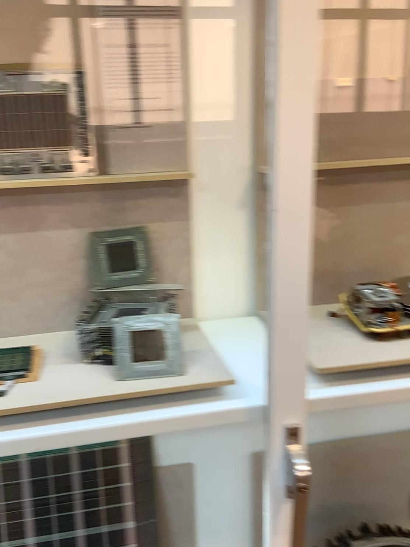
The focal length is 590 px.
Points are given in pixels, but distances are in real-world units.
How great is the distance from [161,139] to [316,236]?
423 mm

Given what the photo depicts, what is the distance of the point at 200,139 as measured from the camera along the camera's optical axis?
112 centimetres

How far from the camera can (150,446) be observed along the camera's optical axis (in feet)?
4.18

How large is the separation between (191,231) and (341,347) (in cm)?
36

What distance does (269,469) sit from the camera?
0.89 meters

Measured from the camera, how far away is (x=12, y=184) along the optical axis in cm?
84

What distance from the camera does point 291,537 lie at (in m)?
0.88

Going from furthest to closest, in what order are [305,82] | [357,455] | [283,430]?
[357,455], [283,430], [305,82]

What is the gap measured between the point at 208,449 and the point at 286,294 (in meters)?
0.65

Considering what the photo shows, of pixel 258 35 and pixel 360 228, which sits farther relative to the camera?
pixel 360 228

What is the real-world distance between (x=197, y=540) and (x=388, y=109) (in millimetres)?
1038

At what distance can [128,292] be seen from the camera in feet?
3.49

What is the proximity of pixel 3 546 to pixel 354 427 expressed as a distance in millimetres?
807

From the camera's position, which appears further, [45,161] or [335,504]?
[335,504]

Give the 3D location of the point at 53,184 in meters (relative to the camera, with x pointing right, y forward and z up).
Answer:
(-0.24, 0.94, 0.14)

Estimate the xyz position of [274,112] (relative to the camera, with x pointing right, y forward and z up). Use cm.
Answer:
(9, 72, 20)

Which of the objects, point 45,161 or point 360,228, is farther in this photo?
point 360,228

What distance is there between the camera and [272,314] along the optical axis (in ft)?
2.63

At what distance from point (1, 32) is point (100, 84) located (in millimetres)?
181

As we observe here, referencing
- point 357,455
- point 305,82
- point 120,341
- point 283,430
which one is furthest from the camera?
point 357,455

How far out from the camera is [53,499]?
1.20m

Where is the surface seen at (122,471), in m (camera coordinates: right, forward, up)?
(-0.17, 1.24, -0.42)

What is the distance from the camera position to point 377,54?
3.69 feet
